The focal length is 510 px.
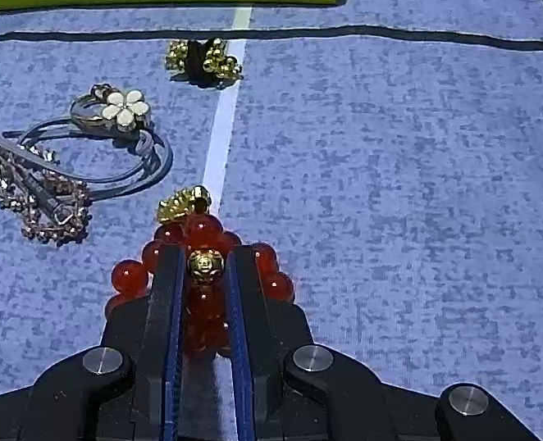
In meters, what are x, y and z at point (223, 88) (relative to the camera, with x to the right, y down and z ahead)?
(-0.018, -0.050, 0.187)

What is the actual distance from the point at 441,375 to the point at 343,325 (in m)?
0.031

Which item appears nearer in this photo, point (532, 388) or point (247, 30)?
point (532, 388)

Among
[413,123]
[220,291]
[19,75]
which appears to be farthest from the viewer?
[19,75]

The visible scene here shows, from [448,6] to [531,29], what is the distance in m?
0.043

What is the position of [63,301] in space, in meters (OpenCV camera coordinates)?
(-0.060, 0.026, 0.140)

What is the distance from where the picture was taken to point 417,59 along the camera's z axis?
19.2 centimetres

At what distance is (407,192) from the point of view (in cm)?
15.8

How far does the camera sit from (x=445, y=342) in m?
0.132

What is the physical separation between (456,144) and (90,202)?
0.415ft

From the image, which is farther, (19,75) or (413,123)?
(19,75)

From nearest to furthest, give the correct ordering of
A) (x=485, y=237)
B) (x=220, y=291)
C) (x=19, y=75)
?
(x=220, y=291), (x=485, y=237), (x=19, y=75)

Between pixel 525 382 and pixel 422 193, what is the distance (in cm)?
6.8

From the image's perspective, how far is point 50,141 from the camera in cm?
17.5

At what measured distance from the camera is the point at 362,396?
0.072 metres

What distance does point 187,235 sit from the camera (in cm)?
12.9

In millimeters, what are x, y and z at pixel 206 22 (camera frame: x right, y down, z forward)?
(-28, -88, 211)

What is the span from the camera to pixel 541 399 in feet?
0.394

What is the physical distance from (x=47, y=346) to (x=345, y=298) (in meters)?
0.085

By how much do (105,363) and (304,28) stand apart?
17.3 cm

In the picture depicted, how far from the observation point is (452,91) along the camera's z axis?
0.597ft

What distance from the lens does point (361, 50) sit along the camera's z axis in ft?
0.643

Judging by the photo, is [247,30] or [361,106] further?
[247,30]
